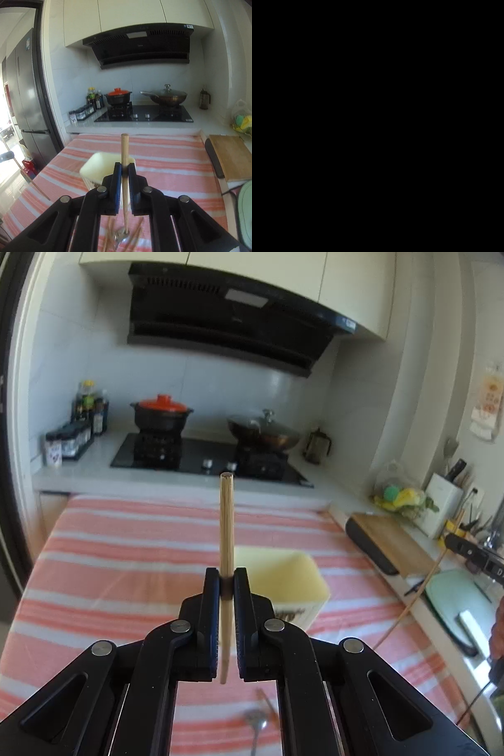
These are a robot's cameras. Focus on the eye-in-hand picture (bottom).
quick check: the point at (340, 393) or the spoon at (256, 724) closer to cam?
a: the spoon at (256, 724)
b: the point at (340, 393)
a: the spoon at (256, 724)
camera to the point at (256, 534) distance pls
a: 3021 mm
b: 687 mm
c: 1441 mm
b: 687 mm
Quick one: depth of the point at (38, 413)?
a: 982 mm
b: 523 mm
b: 523 mm
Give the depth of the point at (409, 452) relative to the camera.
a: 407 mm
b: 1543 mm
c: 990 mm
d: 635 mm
c: 990 mm
